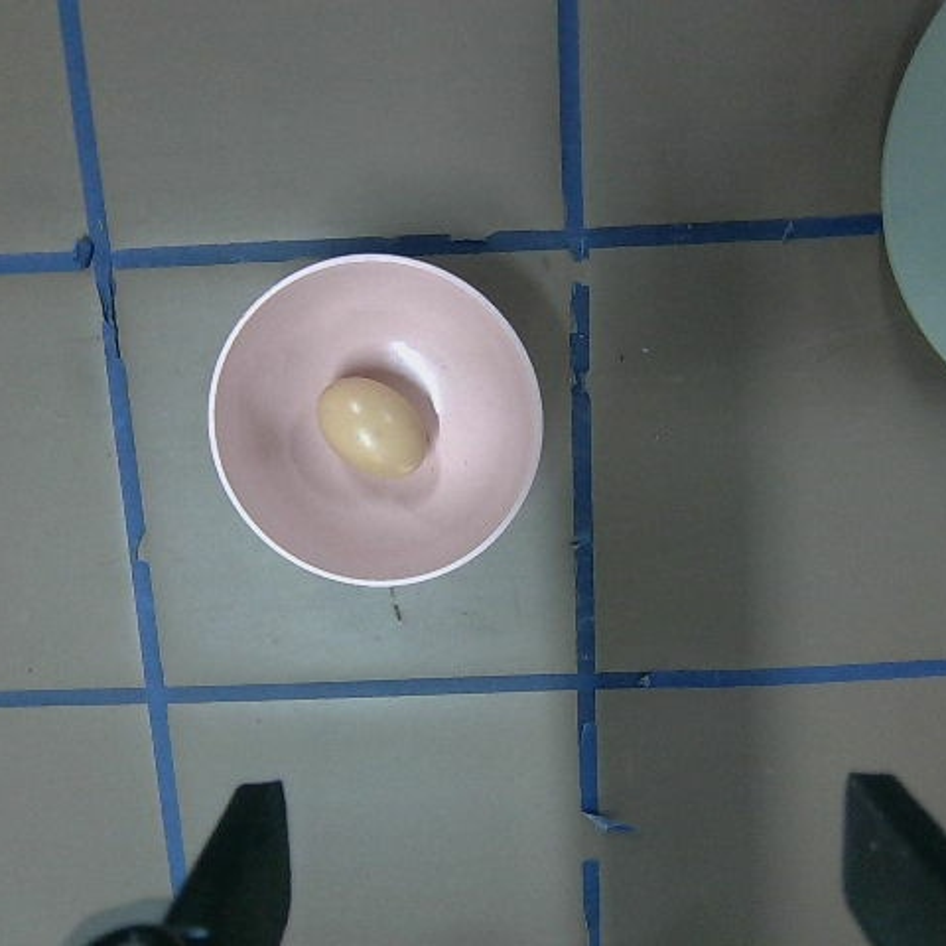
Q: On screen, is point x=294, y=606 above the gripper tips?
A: Yes.
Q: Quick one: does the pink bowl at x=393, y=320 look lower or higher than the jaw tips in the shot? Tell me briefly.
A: In the shot, the pink bowl at x=393, y=320 appears higher than the jaw tips.
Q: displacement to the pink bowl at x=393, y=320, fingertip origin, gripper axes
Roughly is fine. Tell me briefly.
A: About 60 mm left, 103 mm up and 302 mm forward.
